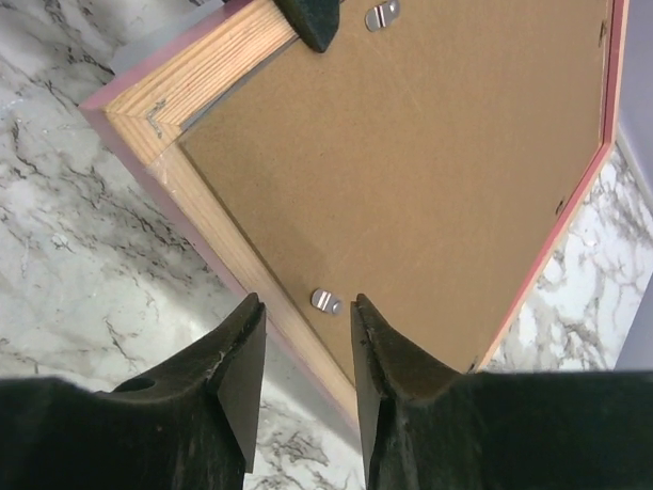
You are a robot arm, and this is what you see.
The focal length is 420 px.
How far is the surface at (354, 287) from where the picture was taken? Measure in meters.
About 0.191 meters.

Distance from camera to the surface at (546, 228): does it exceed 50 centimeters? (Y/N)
N.

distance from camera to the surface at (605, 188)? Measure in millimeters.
About 503 millimeters.

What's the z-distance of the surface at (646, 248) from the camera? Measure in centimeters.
About 55.5 centimeters.

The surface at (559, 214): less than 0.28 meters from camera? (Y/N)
N.

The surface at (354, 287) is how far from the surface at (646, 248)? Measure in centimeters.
About 55.7 centimeters.

